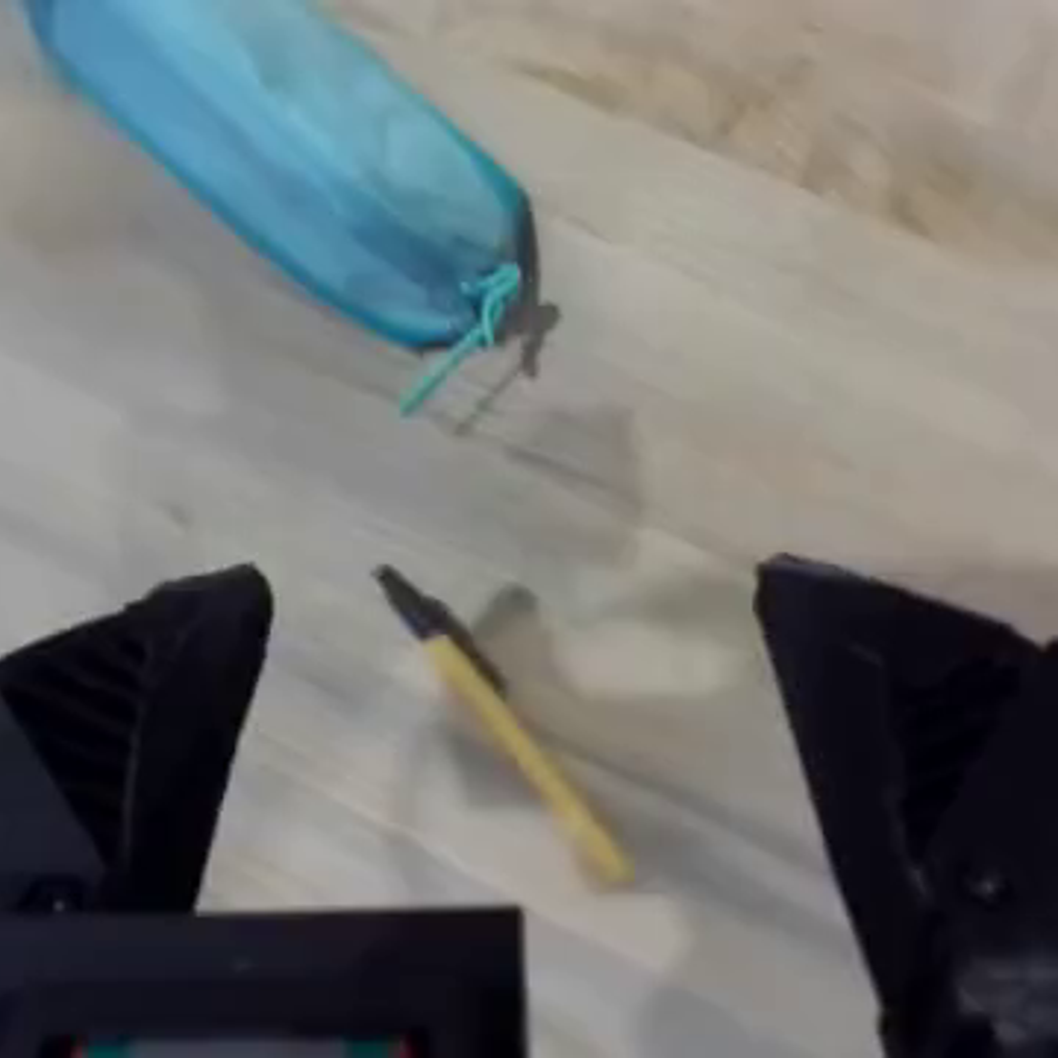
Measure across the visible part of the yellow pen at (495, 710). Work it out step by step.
Actual size ~ 14.5 cm
Edges: (389, 569), (625, 884)
Apparent size = sqrt((625 - 389)**2 + (884 - 569)**2) = 394 px
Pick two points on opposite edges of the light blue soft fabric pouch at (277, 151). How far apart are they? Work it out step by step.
Actual size ~ 7.8 cm
Edges: (219, 212), (373, 54)
Apparent size = sqrt((373 - 219)**2 + (212 - 54)**2) = 221 px
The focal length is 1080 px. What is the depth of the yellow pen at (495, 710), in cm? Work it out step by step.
Distance from the camera = focal length * actual size / apparent size = 1080 * 14.5 / 394 = 39.7 cm
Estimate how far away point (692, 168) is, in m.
0.403
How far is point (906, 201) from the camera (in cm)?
39.2
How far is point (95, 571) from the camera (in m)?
0.422
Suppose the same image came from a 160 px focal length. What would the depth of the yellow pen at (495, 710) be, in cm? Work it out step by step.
Distance from the camera = focal length * actual size / apparent size = 160 * 14.5 / 394 = 5.9 cm
